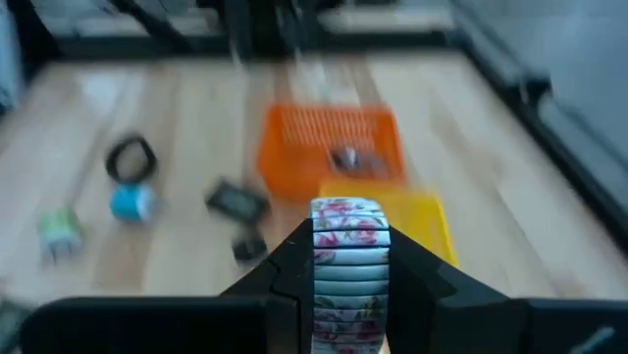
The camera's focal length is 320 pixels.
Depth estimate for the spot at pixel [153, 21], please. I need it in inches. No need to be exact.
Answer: 20
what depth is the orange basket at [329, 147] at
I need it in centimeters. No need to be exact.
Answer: 41
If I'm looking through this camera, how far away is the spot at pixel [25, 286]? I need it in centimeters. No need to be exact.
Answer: 29
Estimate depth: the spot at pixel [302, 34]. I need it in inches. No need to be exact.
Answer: 22
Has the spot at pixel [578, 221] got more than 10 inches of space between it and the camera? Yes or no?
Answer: yes
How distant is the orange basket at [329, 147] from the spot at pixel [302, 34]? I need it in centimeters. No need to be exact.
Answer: 25
